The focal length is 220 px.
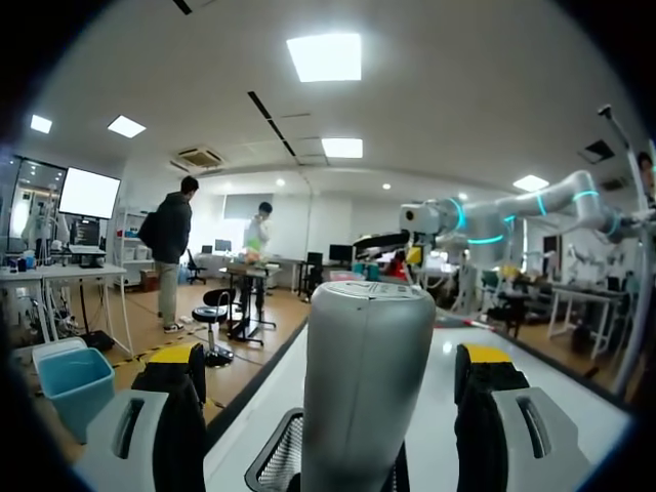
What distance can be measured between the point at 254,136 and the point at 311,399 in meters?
3.445

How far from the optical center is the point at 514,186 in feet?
10.473

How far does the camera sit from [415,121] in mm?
2174

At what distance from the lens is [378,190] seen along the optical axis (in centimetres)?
468.5

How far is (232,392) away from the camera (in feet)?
3.886

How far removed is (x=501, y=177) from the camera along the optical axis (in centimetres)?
302.9

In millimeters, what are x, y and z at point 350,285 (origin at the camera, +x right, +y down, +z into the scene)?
(6, 12, 80)

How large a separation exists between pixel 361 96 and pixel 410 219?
2122 mm

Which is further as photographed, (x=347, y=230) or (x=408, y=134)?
(x=347, y=230)

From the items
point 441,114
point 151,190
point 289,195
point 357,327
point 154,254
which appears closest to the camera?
point 357,327

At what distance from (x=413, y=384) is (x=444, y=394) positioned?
0.307 m

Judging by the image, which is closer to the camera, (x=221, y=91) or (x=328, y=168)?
(x=221, y=91)

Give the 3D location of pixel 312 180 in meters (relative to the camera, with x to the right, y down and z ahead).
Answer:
(-0.446, -1.550, 4.447)

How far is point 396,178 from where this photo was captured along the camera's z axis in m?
3.960

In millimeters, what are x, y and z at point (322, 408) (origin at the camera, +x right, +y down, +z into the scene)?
(-4, 56, 64)

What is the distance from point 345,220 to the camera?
485.2 cm

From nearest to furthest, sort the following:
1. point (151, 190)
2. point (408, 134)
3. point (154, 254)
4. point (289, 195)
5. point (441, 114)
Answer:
point (154, 254)
point (441, 114)
point (408, 134)
point (151, 190)
point (289, 195)

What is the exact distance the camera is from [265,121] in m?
2.375

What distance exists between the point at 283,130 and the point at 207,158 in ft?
5.864

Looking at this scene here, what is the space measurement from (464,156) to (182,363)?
12.263ft

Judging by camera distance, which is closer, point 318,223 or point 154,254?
point 154,254

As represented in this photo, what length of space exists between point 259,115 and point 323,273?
3.418 metres

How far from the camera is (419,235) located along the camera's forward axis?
45.9 cm
